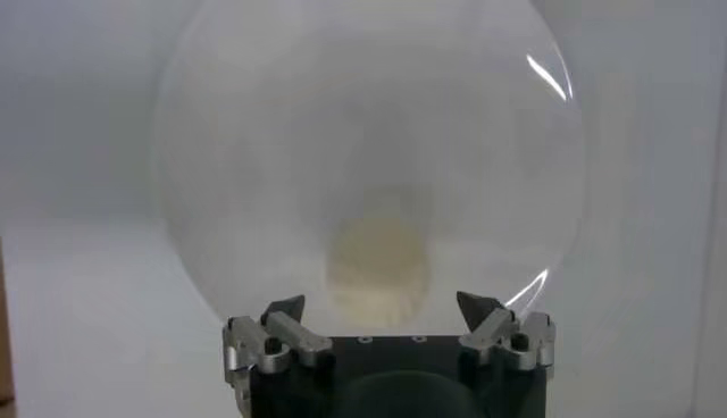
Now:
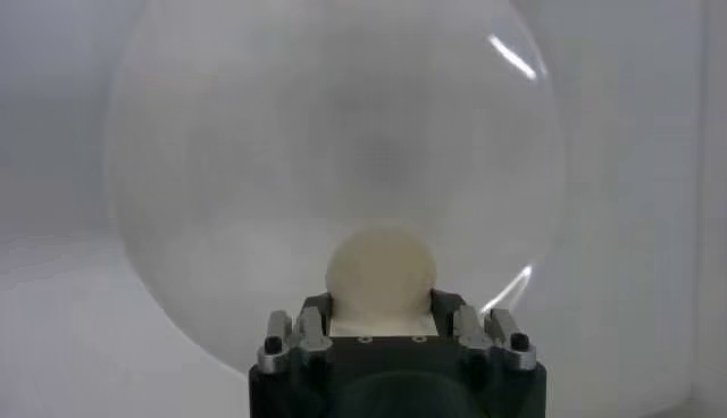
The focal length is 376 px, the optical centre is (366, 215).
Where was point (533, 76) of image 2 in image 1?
[559, 88]
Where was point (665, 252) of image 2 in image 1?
[676, 265]
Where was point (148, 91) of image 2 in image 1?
[198, 83]
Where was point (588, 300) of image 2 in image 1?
[600, 307]
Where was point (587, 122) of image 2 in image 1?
[607, 134]
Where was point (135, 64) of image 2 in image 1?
[189, 58]
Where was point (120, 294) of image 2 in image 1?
[158, 275]
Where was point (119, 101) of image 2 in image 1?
[172, 92]
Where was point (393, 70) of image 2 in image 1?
[426, 76]
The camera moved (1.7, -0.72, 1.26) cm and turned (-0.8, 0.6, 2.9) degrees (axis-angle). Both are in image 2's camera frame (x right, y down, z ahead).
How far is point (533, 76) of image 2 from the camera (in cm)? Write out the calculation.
Match in image 1: (559, 88)
Lens distortion: small
Without the rotation = (559, 88) rotated by (0.8, -0.6, -2.9) degrees = (548, 73)
Parallax in x = 548 - 533 = 15 px
Pixels from centre = 548 - 366 = 182 px
Depth = (focal length · move right - pixels from centre · move ahead) / parallax = (376 · 1.7 - 182 · 1.26) / 15 = (639.2 - 229.32) / 15 = 409.88 / 15 = 27.3 cm
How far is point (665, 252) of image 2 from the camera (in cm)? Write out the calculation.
Match in image 1: (676, 265)
Lens distortion: small
Without the rotation = (676, 265) rotated by (0.8, -0.6, -2.9) degrees = (671, 244)
Parallax in y = 244 - 252 = -8 px, too small to triangulate
Depth ≈ 35.7 cm
